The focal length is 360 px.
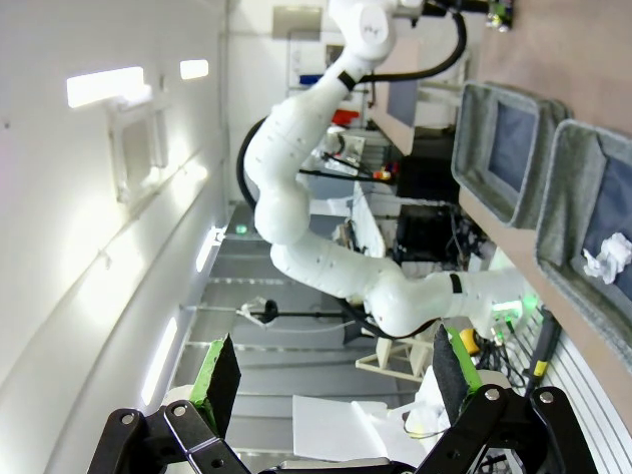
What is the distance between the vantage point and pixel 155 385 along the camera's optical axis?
2.852 m

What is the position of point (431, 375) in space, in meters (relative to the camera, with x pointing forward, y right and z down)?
(1.123, 0.383, 0.456)

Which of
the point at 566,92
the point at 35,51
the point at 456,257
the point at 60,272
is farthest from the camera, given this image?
the point at 456,257

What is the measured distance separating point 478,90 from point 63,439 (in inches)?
99.03

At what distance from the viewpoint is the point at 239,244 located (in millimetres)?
5372

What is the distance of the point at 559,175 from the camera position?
1.409ft

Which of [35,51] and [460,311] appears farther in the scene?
[35,51]

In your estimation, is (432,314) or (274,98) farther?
(274,98)

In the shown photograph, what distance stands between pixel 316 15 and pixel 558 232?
617.6cm

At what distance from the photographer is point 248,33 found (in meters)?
5.484

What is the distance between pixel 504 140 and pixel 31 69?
2110 millimetres

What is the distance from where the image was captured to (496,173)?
0.726 metres

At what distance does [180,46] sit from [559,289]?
14.075 feet

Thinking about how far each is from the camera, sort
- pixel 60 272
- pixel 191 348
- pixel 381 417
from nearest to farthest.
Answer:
pixel 381 417 → pixel 60 272 → pixel 191 348

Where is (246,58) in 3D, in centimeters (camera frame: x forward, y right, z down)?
(564.3, -115.7, -300.7)

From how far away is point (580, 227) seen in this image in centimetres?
44.3

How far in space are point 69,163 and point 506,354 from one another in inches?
91.88

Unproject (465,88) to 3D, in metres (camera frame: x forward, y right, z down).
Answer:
(0.698, 0.317, -0.317)

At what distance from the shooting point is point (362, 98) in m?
5.872

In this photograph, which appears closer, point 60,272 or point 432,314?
point 432,314

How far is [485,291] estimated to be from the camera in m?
0.822

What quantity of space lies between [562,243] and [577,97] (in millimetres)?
234

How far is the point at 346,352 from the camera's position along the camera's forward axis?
3753mm
